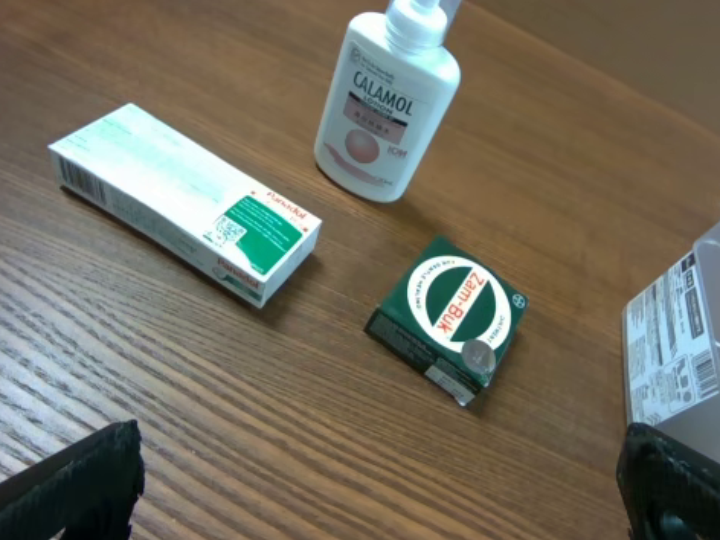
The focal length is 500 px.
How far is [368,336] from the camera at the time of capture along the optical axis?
25.0 centimetres

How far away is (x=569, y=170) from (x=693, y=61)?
0.826 ft

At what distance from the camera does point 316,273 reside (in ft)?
0.867

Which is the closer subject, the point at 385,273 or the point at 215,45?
the point at 385,273

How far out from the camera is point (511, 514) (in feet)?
0.708

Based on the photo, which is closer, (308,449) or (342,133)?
(308,449)

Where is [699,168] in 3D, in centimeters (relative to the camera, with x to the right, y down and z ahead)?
(33.6, -10.1, 47.0)

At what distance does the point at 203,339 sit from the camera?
0.225m

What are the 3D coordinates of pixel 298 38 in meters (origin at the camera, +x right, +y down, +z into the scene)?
(-0.049, -0.183, 0.395)

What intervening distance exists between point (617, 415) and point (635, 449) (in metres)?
0.205

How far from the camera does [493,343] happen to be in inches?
9.32

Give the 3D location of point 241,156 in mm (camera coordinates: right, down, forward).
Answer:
(-70, -68, 299)

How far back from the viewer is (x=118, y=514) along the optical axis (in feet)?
0.292

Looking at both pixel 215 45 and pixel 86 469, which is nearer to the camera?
pixel 86 469

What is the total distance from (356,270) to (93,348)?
129 millimetres

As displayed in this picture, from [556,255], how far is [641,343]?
8.3 centimetres

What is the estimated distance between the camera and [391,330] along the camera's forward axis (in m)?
0.237

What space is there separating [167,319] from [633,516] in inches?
7.70

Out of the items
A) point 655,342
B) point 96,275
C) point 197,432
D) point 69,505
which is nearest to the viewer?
point 69,505

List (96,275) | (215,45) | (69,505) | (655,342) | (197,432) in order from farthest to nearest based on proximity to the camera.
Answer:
(215,45), (655,342), (96,275), (197,432), (69,505)

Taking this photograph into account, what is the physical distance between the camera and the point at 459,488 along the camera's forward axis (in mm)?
216

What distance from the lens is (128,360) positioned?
21.0 centimetres

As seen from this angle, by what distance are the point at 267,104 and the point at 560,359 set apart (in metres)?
0.247
